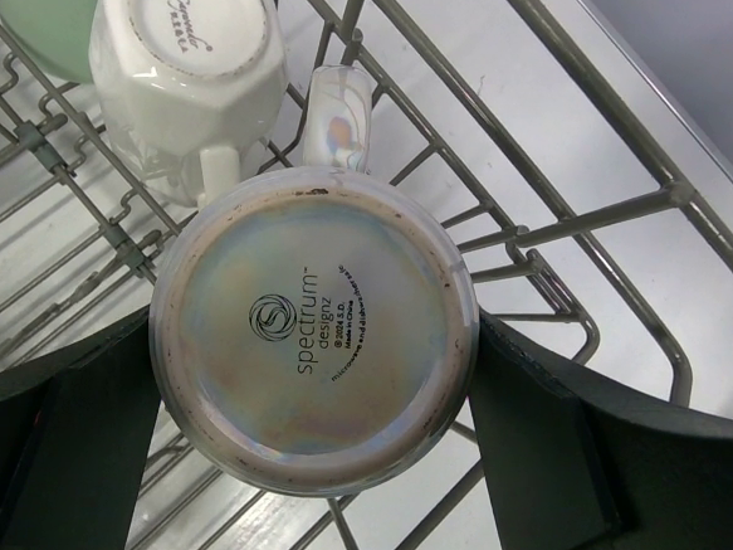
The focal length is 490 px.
- What's the lateral misalignment of the inverted white mug near (189, 48) relative to the jaws in cm? Positive means right.
= -4.7
- how far do the fingers have to go forward to get to the pale green cup near (44, 3)
In cm, please.
= 14.4
- How far does the upside-down iridescent cup near (314, 332) sit from the gripper fingertips in cm?
= 2.9
- left or right of the gripper, the pale green cup near (44, 3)?
= left
- How deep is the inverted white mug near (189, 48) relative to the fingertips, in the gripper's pointing direction in cm?
= 8.2
